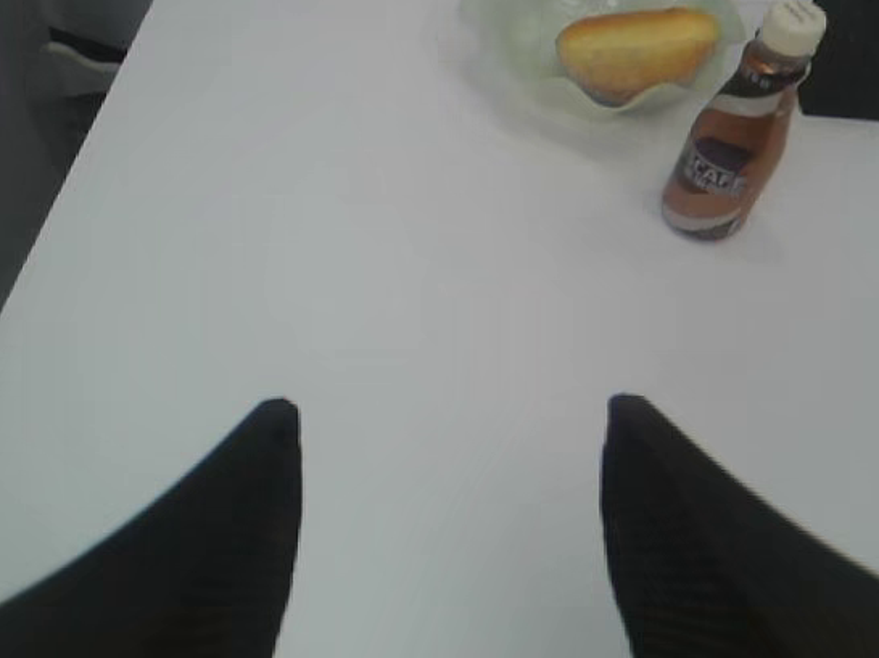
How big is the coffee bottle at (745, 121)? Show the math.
True size ≈ 16.4 cm
Edge pixels: (689, 235), (805, 3)
Size in pixels = √((805 - 689)² + (235 - 3)²) = 259 px
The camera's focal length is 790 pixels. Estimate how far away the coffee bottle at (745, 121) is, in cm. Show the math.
Distance from the camera = focal length × true size / size in pixels = 790 × 16.4 / 259 = 50.0 cm
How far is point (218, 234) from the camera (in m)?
0.524
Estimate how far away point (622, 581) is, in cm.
10.9
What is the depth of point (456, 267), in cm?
51.7
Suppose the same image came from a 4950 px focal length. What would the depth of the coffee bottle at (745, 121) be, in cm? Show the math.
Distance from the camera = focal length × true size / size in pixels = 4950 × 16.4 / 259 = 313.4 cm
